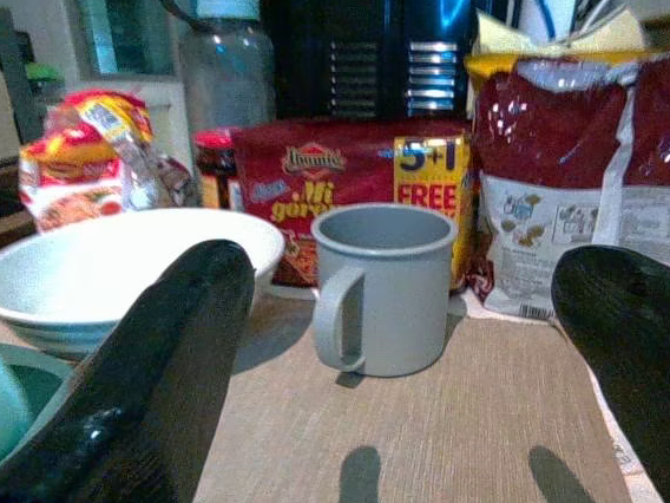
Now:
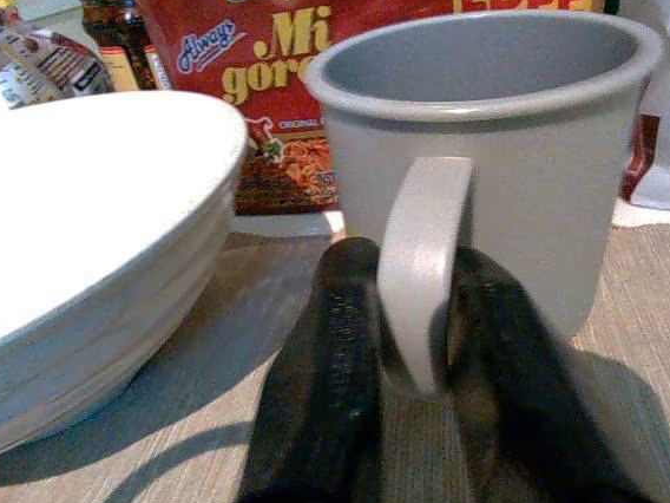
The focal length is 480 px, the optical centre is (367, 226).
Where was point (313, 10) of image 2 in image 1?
[325, 183]
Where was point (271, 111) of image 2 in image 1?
[295, 228]
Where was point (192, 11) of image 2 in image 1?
[265, 173]
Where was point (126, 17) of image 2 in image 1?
[223, 162]
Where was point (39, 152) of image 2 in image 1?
[170, 232]
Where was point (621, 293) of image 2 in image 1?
[454, 345]
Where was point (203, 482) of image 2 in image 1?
[236, 392]
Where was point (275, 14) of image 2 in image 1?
[306, 181]
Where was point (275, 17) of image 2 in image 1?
[306, 182]
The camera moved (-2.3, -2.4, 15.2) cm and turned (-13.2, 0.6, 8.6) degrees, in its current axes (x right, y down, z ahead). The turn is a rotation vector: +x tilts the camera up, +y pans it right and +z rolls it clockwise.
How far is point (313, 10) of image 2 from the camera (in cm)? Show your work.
Match in image 1: (325, 183)
Lens distortion: small
Corrected for the turn = (325, 183) rotated by (13.2, -0.6, -8.6) degrees = (303, 75)
Parallax in y = 75 - 10 = 65 px
Pixels from centre = 75 - 226 = -151 px
Depth = (focal length · move down - pixels from centre · move ahead) / parallax = (480 · (-2.4) - (-151) · 15.2) / 65 = (-1152 - (-2295.2)) / 65 = 1143.2 / 65 = 17.6 cm
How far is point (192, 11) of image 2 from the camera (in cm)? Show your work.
Match in image 1: (265, 173)
Lens distortion: small
Corrected for the turn = (265, 173) rotated by (13.2, -0.6, -8.6) degrees = (239, 74)
Parallax in y = 74 - 11 = 63 px
Pixels from centre = 74 - 226 = -152 px
Depth = (focal length · move down - pixels from centre · move ahead) / parallax = (480 · (-2.4) - (-152) · 15.2) / 63 = (-1152 - (-2310.4)) / 63 = 1158.4 / 63 = 18.4 cm
